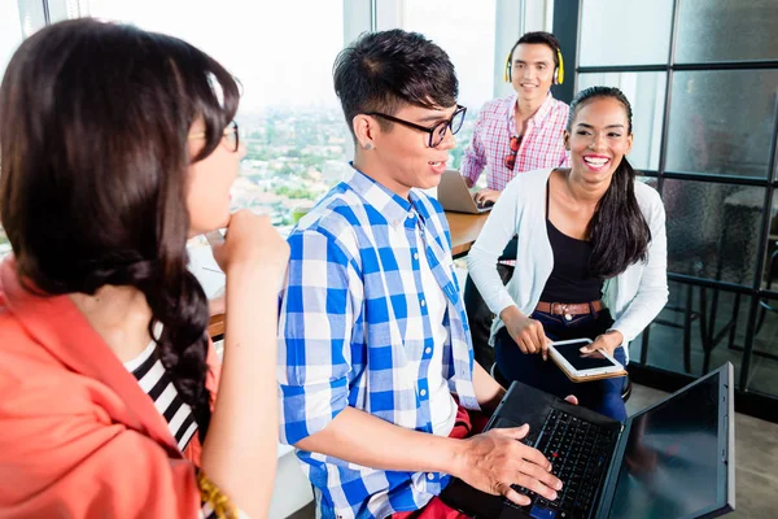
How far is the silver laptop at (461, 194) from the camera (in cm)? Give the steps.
Edges: (446, 170), (485, 212)
Real span ≈ 24.7 cm
Span in pixels = √((485 − 446)² + (212 − 170)²) = 57 px
Focal length ≈ 580 px
Distance from the camera = focal length × real span ÷ span in pixels = 580 × 24.7 ÷ 57 = 251.3 cm
